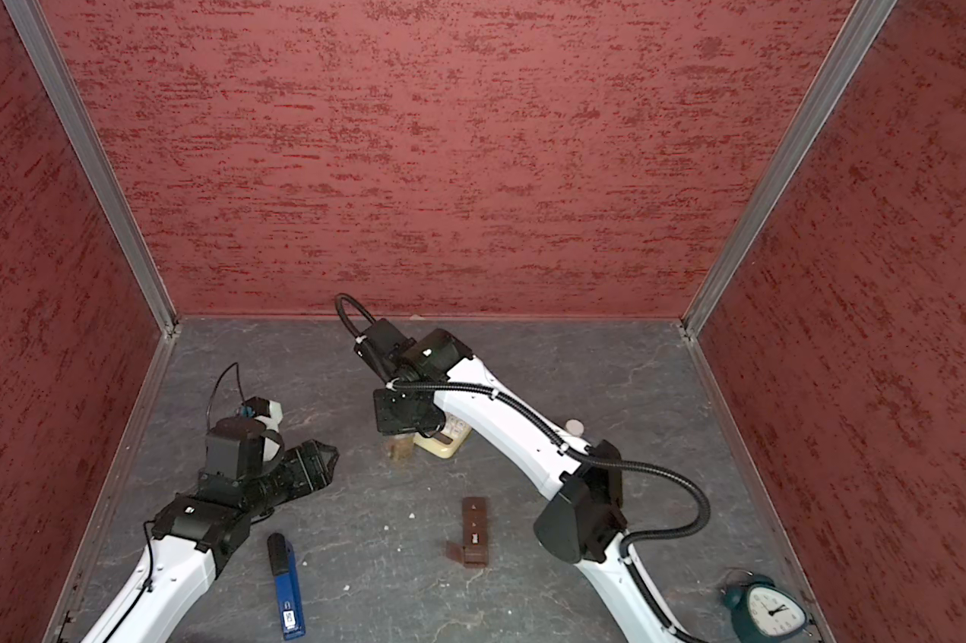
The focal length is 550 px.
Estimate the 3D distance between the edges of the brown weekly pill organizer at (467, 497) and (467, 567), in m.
0.11
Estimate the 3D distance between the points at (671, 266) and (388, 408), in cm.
72.7
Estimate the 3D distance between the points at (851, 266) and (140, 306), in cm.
129.3
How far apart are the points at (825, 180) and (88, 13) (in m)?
1.16
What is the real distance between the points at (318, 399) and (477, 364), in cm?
52.8
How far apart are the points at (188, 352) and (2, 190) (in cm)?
47.7
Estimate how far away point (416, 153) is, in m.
0.95
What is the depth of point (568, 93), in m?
0.88
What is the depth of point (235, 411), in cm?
108.8
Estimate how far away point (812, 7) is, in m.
0.79
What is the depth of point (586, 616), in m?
0.84
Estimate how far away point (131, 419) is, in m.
1.14
